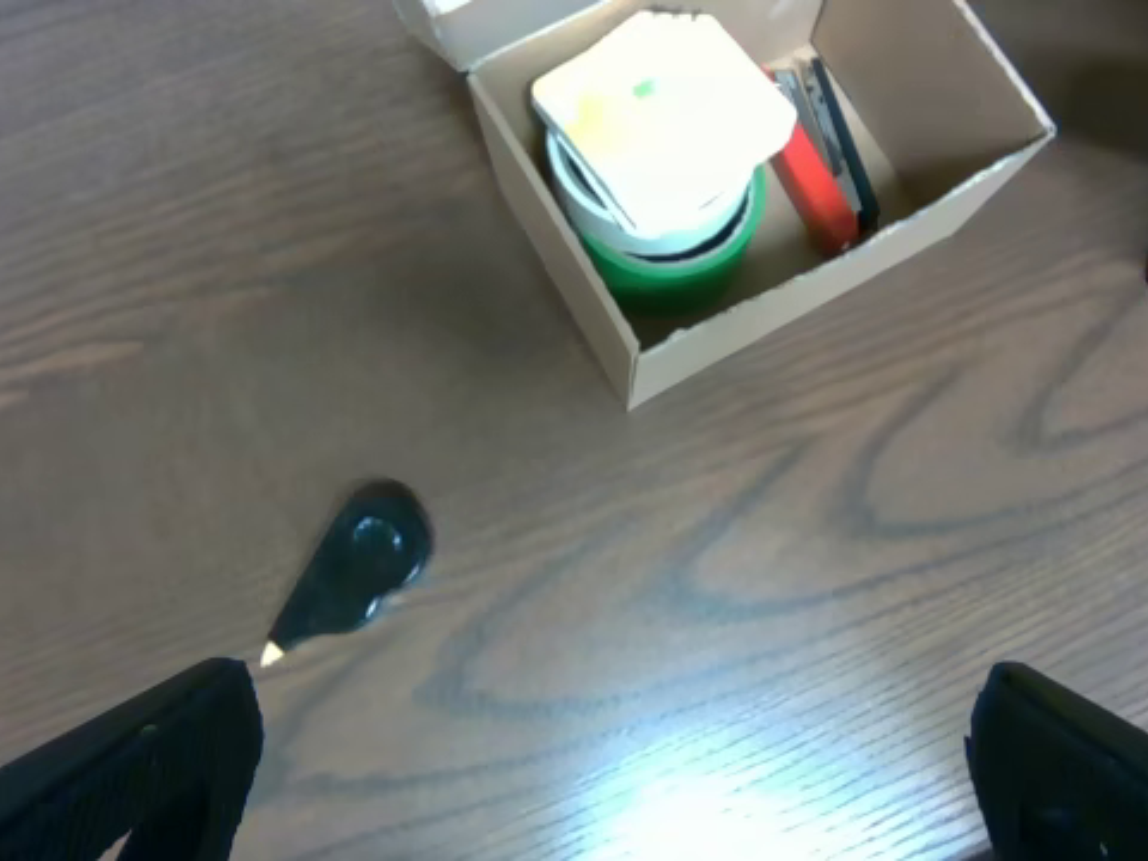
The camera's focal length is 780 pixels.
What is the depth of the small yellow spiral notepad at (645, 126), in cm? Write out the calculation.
Physical span ≈ 8.1 cm
Endpoints: (583, 173), (745, 53)
Span in pixels = √((745 − 583)² + (173 − 53)²) = 202 px
Depth = focal length × physical span / span in pixels = 780 × 8.1 / 202 = 31.3 cm
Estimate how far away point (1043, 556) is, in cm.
36.5
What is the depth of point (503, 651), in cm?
35.8
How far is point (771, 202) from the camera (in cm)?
39.7
